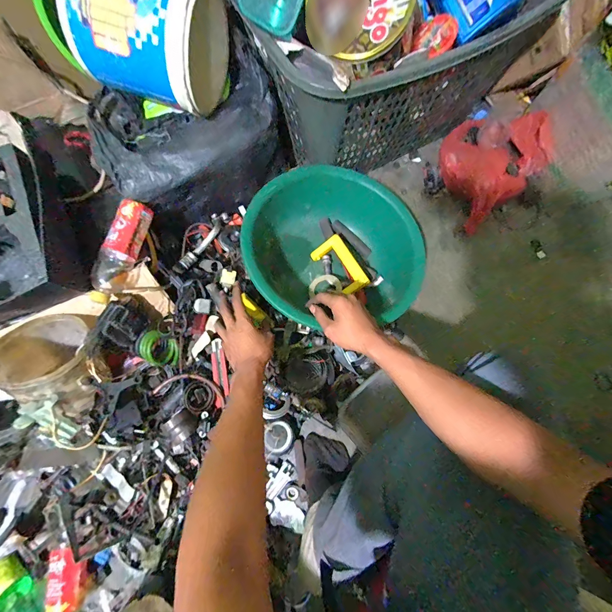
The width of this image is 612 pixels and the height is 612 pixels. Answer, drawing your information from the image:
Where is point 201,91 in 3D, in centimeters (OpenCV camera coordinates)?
(-19.7, -40.7, 57.7)

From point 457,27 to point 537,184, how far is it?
436 mm

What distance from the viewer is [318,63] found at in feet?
1.478

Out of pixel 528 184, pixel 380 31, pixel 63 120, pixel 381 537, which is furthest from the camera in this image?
pixel 528 184

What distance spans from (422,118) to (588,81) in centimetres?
31.3

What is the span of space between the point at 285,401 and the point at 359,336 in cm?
25.8

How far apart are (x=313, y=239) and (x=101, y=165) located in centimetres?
43.4

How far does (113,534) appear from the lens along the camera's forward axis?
0.535 m

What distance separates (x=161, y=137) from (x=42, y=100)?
0.306 meters

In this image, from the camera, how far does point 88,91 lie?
633 millimetres

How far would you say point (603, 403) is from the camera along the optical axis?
2.319ft

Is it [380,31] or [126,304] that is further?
[126,304]

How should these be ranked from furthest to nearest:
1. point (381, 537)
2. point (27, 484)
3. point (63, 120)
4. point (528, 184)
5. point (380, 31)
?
point (528, 184), point (63, 120), point (27, 484), point (381, 537), point (380, 31)

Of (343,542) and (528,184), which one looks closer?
(343,542)

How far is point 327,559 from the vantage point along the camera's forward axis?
1.547 feet

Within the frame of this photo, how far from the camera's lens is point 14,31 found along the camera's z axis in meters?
0.515

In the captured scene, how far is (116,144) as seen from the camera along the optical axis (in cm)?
54.1

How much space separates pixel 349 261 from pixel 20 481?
73.7cm

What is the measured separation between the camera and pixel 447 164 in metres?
0.754

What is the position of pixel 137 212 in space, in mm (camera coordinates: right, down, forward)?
(-306, -169, 552)

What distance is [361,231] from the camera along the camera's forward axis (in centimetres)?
72.3

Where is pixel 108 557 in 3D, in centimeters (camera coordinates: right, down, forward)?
(-38.9, 49.4, 59.9)
